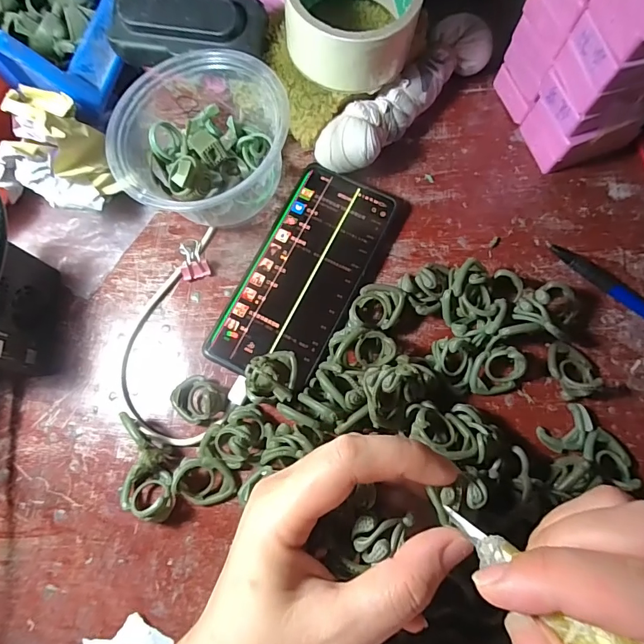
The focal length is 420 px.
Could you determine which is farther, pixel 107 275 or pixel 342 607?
pixel 107 275

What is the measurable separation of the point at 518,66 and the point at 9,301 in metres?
0.377

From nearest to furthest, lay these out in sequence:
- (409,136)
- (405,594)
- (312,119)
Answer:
(405,594) → (312,119) → (409,136)

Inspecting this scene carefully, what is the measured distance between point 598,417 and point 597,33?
23.0cm

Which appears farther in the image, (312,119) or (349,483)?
(312,119)

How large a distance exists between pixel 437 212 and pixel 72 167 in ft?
0.827

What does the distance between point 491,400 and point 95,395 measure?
266 millimetres

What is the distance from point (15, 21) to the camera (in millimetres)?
315

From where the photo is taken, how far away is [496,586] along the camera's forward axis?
0.430 ft

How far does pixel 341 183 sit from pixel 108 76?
190 mm

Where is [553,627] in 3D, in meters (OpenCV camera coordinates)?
(0.071, 0.094, 0.128)

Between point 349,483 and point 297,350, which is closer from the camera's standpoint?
point 349,483

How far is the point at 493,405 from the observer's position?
10.91 inches

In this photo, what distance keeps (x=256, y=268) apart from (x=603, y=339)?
0.243 m

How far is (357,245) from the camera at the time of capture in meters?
0.294

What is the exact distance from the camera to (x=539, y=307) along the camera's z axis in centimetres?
26.0

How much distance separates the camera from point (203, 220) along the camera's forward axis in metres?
0.301

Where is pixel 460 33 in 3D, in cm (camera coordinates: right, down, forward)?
(10.3, -21.5, 31.2)

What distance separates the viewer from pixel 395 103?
300 mm

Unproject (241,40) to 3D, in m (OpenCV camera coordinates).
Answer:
(-0.055, -0.191, 0.284)

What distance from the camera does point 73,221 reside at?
12.40 inches

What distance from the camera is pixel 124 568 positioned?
0.258 meters

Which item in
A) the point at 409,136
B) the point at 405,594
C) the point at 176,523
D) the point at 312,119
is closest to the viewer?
the point at 405,594
